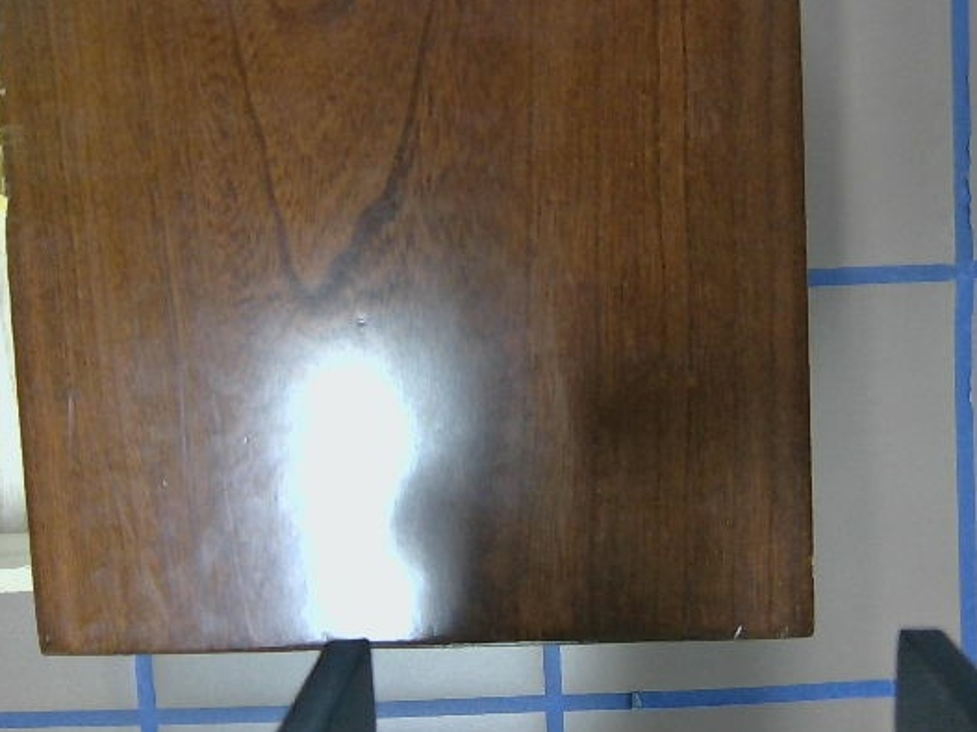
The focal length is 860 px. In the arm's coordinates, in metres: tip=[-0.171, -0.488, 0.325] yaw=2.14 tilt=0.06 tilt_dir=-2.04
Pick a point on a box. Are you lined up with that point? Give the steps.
Box: at (408, 269)
Where the gripper would land: (610, 498)
Offset right in the image ≈ -0.065 m
Offset up in the image ≈ 0.076 m
Image right, in the arm's axes = (cos(yaw), sin(yaw)) = (cos(2.14), sin(2.14)) = (-0.539, 0.842)
Image up, in the arm's axes = (-sin(yaw), cos(yaw)) = (-0.842, -0.539)
Move = offset right × image right + offset up × image up = -0.065 × (-0.539, 0.842) + 0.076 × (-0.842, -0.539) = (-0.029, -0.096) m
New position = tip + move = (-0.171, -0.488) + (-0.029, -0.096) = (-0.200, -0.584) m
Distance to move = √((-0.029)² + (-0.096)²) = 0.100 m
Lined up (within 0.02 m)? 0.100 ≥ 0.02, so no
